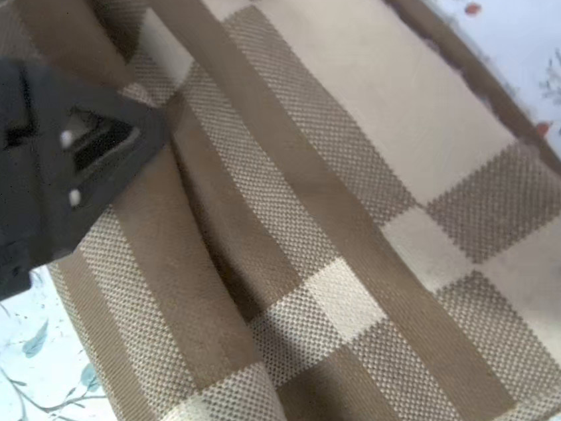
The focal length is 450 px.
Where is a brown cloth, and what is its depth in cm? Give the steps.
Pixel: (349, 291)
Endpoints: (98, 372), (455, 71)
Apparent span = √((455 - 98)² + (372 - 71)²) = 467 px
True span ≈ 20.3 cm
Distance = focal length × true span / apparent span = 450 × 20.3 / 467 = 19.6 cm
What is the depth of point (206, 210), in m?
0.221
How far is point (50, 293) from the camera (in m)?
0.265
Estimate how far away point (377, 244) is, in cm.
20.0
